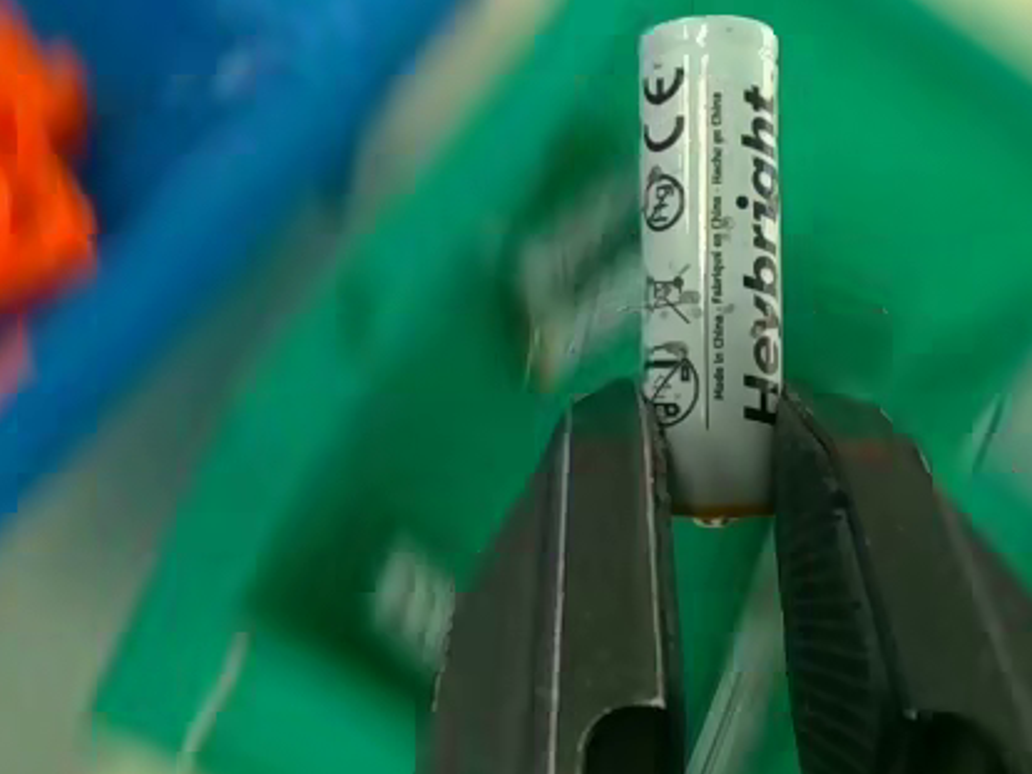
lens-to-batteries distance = 9.7 cm
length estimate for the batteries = 5.2 cm
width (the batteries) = 1.4 cm
